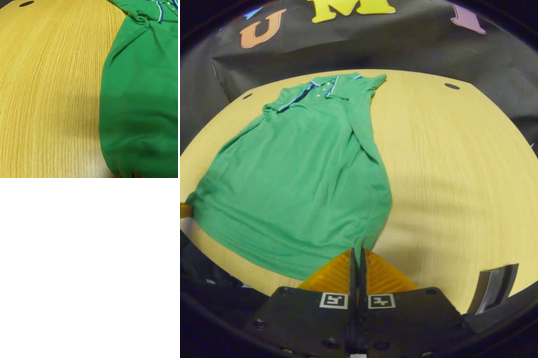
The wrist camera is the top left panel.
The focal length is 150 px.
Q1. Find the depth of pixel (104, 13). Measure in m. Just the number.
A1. 0.286

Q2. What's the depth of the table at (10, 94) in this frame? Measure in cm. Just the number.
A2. 17.9

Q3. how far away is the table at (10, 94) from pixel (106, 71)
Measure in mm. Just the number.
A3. 129

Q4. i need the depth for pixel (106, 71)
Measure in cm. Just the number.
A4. 18.5

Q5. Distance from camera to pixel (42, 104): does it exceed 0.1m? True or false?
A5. true

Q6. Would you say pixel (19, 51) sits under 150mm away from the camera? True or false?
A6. false

